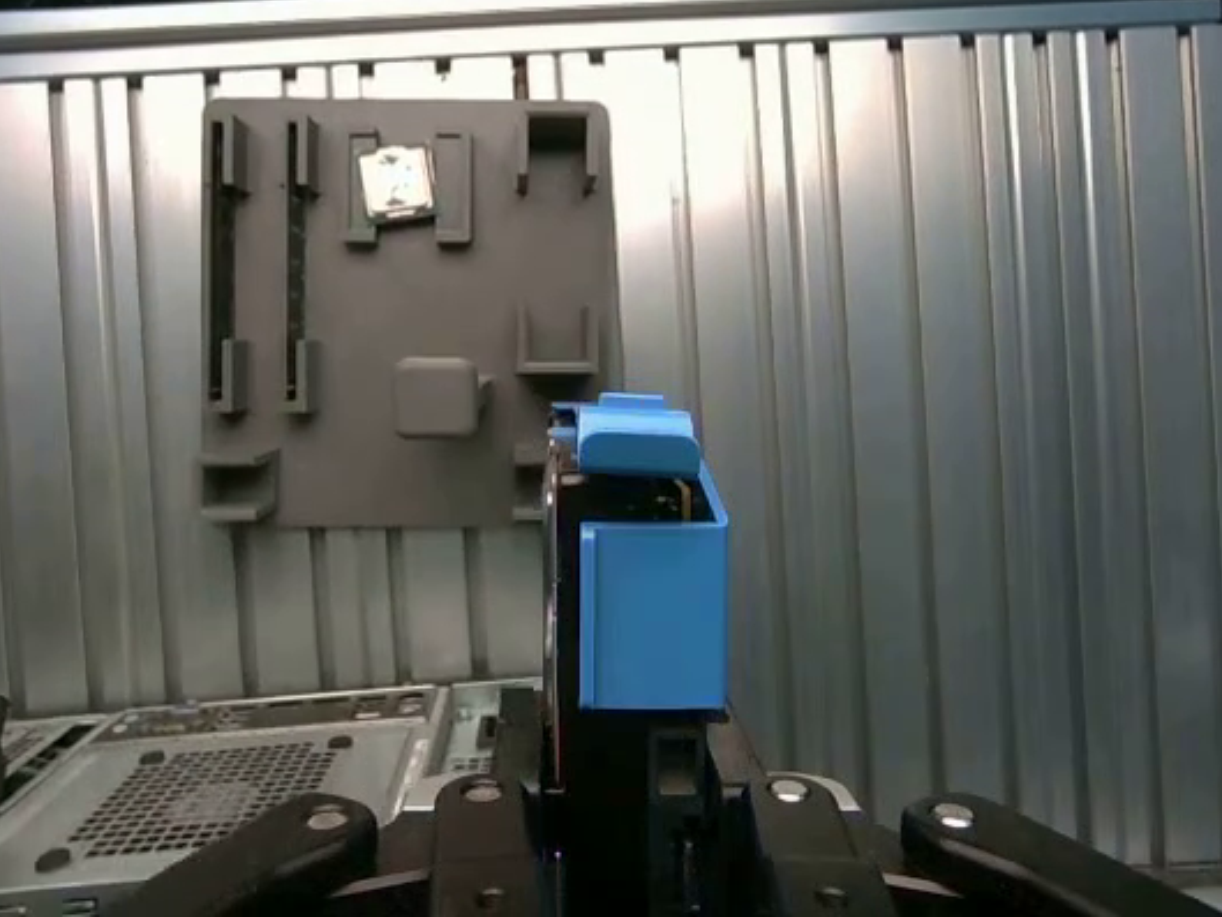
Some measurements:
the grey holder plate at <412, 315> width estimate (centimetres) ... 20
the disk at <654, 608> distance from the ribbed metal table at <985, 384> (centimetres) ... 42
